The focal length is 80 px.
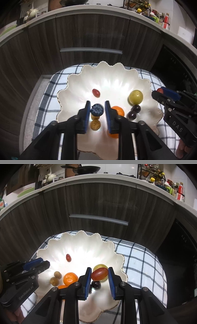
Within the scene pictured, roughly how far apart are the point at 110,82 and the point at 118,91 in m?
0.043

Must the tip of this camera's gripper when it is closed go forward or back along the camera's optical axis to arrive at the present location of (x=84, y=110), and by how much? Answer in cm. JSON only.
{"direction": "back", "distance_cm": 3.0}

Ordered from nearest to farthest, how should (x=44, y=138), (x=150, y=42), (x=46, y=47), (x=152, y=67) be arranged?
(x=44, y=138)
(x=150, y=42)
(x=46, y=47)
(x=152, y=67)

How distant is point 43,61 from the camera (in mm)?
669

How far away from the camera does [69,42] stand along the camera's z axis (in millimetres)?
553

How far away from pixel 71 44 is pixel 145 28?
666mm

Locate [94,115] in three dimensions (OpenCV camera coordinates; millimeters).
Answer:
(-4, 49, 112)

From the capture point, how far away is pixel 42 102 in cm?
19.4

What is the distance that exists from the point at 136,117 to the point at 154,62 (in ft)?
2.451

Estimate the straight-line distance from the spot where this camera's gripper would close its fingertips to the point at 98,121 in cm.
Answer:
6.7

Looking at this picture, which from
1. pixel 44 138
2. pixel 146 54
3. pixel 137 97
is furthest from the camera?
pixel 146 54

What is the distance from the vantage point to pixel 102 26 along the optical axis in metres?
0.456

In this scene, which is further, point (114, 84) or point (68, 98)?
point (114, 84)

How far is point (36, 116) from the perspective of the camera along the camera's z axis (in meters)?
0.162

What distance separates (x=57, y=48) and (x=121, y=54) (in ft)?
1.956

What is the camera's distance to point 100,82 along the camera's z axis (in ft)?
0.856

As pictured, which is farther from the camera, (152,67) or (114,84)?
(152,67)

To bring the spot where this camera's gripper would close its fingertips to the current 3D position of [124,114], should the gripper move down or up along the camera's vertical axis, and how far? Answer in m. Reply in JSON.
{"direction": "down", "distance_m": 0.042}

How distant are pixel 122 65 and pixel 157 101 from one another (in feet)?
0.593

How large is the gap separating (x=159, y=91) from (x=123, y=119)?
11.8cm

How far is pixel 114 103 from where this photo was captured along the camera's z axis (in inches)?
8.89

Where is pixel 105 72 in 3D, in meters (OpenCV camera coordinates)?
(0.029, -0.042, 0.261)

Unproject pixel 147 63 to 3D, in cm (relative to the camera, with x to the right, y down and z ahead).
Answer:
(56.6, -22.6, 69.5)

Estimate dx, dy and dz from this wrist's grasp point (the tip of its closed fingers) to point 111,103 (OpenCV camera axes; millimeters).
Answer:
(45, 26, 95)

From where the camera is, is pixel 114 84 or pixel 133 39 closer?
pixel 114 84

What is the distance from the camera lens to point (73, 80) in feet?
0.677

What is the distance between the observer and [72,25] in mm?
437
